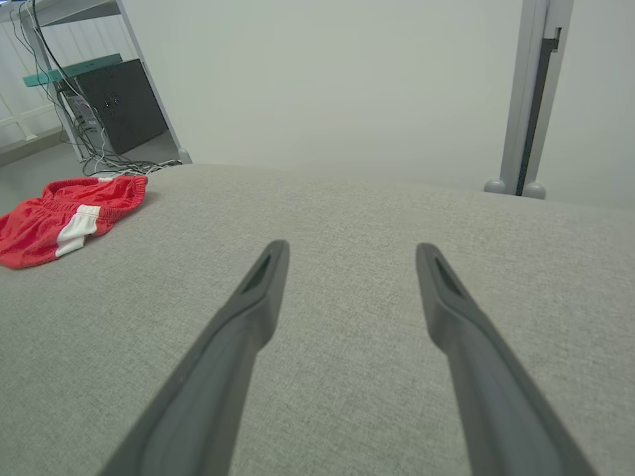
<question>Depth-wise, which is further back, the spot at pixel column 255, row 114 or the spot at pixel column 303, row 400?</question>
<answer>The spot at pixel column 255, row 114</answer>
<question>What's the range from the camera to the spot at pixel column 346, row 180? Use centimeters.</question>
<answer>~45.6 centimetres</answer>
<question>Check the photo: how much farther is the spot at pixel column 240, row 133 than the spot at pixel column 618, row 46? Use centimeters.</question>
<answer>~54.2 centimetres</answer>
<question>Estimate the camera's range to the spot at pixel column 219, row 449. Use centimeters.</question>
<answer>~6.0 centimetres</answer>
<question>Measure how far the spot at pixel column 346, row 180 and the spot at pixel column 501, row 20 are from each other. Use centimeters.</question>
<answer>~34.9 centimetres</answer>
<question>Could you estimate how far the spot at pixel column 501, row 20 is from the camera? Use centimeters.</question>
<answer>~45.5 centimetres</answer>
